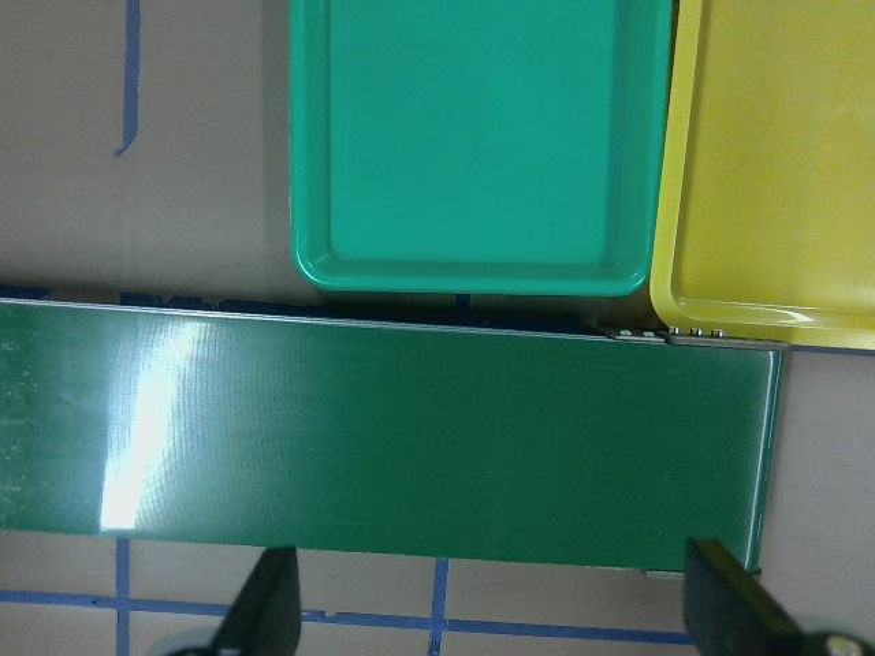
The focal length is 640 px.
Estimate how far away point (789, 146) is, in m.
0.454
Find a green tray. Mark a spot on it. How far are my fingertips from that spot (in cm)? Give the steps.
Where the fingertips would meet: pixel (487, 556), depth: about 16.0 cm
Green tray: pixel (479, 140), depth: about 45.1 cm
Ahead = object depth - fingertip depth = 45.1 - 16.0 = 29.1 cm
Right of the fingertips: about 1.6 cm
Down from the fingertips: about -19.1 cm
Total distance = sqrt(ahead^2 + right^2 + down^2) = sqrt(29.1^2 + 1.6^2 + (-19.1)^2) = 34.8 cm
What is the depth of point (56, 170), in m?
0.454
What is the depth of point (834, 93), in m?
0.449
